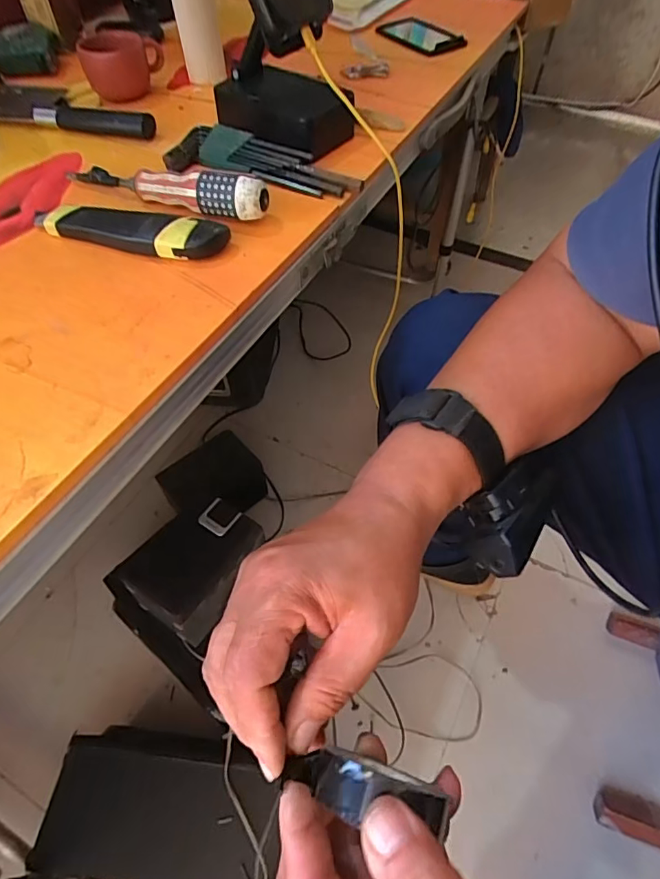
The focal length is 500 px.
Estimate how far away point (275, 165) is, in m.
0.436
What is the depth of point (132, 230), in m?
0.369
